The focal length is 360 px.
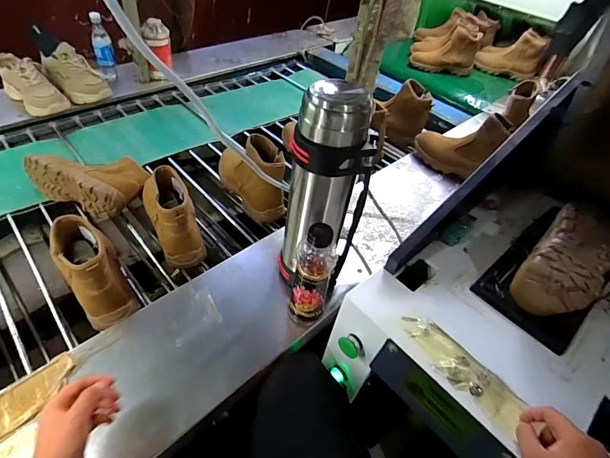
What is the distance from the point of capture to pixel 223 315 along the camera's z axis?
0.69 m

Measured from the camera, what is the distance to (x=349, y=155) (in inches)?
21.02

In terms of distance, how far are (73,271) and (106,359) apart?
0.16m

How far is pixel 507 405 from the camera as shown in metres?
0.49

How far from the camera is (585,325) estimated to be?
595 mm

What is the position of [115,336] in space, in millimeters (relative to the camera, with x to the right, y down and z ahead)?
(-340, 192, 622)

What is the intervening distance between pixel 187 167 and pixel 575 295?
4.792ft

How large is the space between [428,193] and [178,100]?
96.8 centimetres

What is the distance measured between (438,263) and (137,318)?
56.3 cm

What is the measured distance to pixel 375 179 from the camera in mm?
1056

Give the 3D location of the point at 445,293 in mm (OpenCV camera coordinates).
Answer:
(232, 107, 604)

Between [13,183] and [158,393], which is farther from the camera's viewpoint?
[13,183]

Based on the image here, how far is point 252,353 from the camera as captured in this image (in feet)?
2.12

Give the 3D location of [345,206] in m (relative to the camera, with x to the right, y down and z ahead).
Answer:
(0.068, -0.038, 0.615)

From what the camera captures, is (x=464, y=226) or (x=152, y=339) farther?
(x=464, y=226)

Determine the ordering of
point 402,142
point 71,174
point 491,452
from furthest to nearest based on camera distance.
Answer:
point 402,142
point 71,174
point 491,452

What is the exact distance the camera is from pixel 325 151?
0.53 metres

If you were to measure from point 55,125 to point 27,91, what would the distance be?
115mm

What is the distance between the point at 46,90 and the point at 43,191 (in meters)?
0.37

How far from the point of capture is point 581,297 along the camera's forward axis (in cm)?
53.1

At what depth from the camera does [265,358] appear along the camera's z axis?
2.124ft

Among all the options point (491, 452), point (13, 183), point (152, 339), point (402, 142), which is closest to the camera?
point (491, 452)

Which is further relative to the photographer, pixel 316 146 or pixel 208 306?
pixel 208 306
